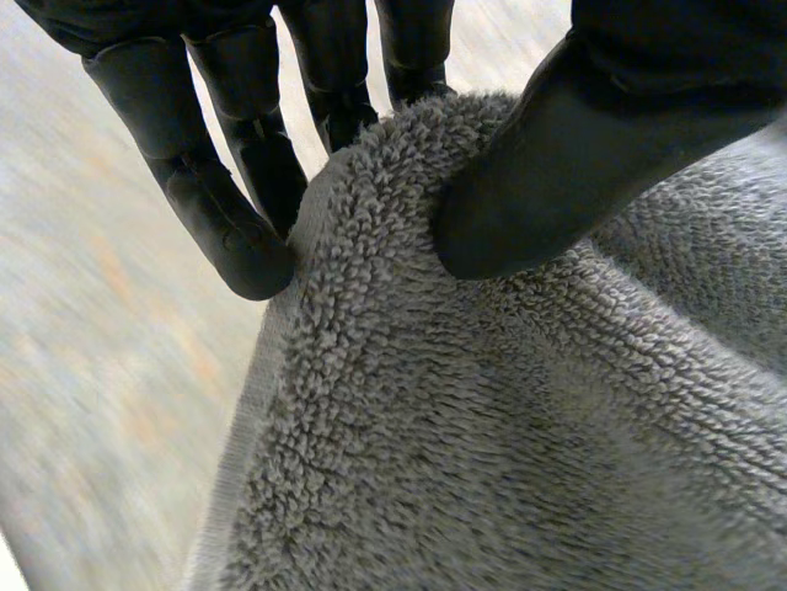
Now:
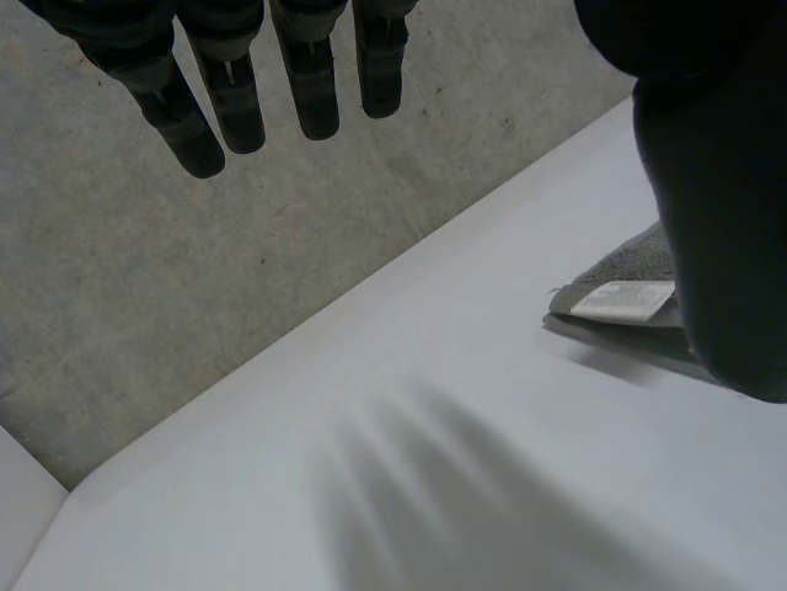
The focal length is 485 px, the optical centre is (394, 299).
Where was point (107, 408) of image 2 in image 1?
out of view
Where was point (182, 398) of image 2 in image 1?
out of view
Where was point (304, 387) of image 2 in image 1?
out of view
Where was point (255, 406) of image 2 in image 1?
out of view
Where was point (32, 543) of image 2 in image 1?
out of view
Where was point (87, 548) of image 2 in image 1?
out of view
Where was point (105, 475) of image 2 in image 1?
out of view
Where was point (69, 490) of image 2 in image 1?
out of view
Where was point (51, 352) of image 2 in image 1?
out of view
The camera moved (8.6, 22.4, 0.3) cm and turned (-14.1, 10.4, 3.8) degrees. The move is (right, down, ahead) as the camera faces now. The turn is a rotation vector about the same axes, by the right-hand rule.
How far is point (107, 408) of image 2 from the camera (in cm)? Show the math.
In image 1: out of view, so can't triangulate
Depth ≈ 59.2 cm
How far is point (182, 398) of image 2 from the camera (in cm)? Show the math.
In image 1: out of view, so can't triangulate
Depth ≈ 61.6 cm
